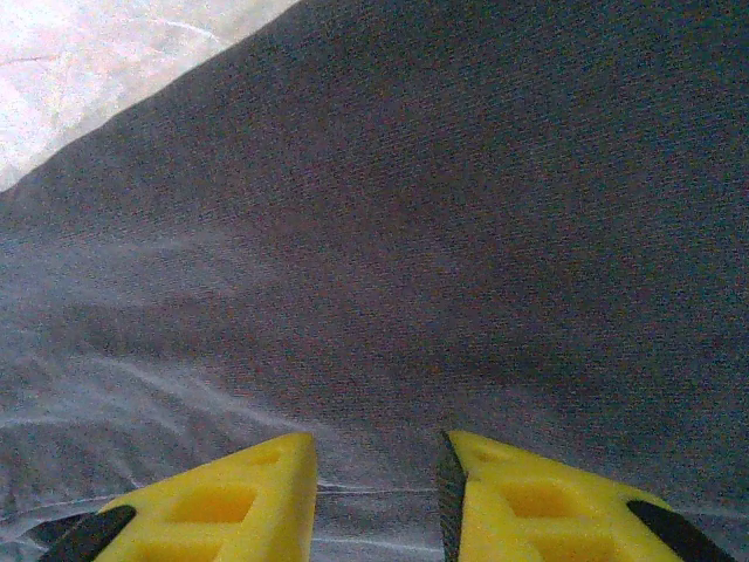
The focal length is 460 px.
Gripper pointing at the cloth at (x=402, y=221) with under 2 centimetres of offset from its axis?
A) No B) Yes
A
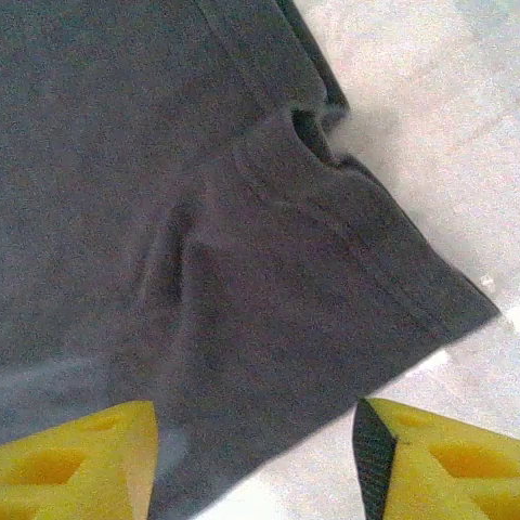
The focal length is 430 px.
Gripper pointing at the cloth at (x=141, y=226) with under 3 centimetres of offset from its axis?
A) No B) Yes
A
